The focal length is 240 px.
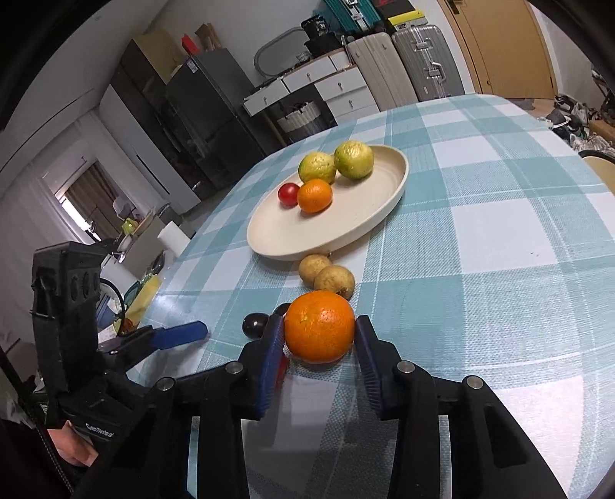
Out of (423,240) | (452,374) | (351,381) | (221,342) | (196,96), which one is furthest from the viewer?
(196,96)

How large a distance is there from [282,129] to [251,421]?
6.657ft

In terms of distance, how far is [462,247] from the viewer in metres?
0.15

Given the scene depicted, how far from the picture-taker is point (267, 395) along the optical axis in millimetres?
72

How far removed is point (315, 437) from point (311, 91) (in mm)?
2101

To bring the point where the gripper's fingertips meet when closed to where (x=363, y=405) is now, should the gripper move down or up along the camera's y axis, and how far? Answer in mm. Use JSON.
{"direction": "down", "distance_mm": 42}

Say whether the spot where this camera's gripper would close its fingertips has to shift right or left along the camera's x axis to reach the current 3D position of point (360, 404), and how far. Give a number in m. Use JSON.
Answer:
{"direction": "right", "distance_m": 0.022}

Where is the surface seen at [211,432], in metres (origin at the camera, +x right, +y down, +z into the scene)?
(-0.029, 0.045, 0.047)

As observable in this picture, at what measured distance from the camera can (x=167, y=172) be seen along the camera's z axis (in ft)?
7.88

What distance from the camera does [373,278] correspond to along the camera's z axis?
0.560 ft

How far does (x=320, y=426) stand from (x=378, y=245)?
0.470ft

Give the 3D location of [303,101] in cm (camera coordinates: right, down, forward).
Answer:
(-13.4, -148.3, 175.1)

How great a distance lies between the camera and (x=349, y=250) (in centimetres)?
20.3

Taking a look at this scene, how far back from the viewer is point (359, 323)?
0.360 feet

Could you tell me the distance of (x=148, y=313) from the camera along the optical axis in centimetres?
36.1

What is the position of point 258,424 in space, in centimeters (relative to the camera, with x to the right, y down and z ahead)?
(-4.2, 11.0, 13.2)

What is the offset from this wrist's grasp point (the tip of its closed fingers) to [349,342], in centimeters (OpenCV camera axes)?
(1.5, 0.4, -1.1)

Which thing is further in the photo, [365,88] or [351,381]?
[365,88]

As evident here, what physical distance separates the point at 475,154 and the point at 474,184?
6.7cm

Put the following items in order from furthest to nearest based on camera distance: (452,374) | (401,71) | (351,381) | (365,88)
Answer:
(365,88)
(401,71)
(351,381)
(452,374)

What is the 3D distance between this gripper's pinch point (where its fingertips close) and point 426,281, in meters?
0.08

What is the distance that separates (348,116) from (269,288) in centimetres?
169.7

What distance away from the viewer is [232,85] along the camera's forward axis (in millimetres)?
1529

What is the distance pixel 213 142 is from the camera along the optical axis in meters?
1.87

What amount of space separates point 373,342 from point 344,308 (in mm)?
29

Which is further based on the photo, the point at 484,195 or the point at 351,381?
the point at 484,195

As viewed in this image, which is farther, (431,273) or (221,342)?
(221,342)
